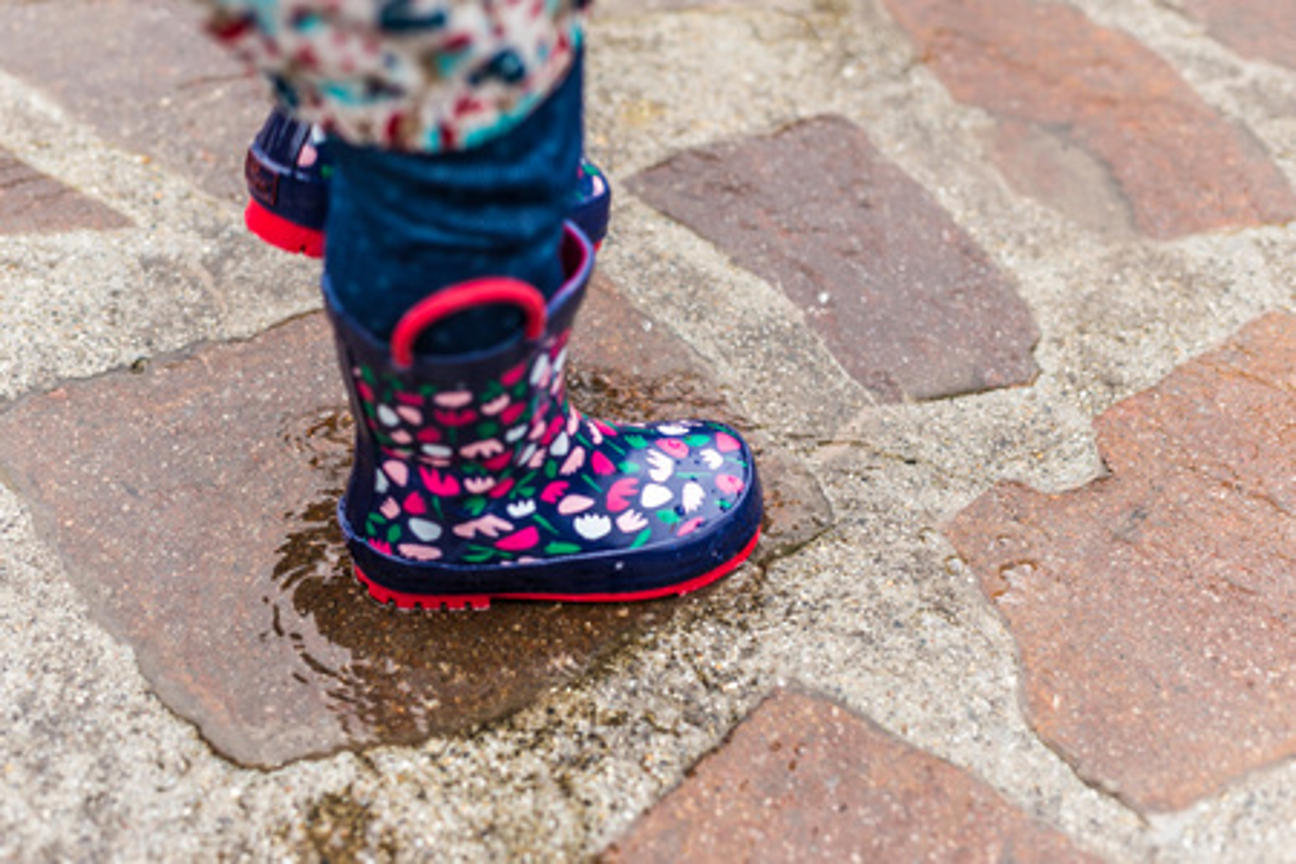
true length of the boot pull loop at column 459, row 303: 56 mm.
true length of the red boot sole at column 542, row 594: 163 mm.
camera-to-red boot sole at column 542, row 594 distance: 772 mm.
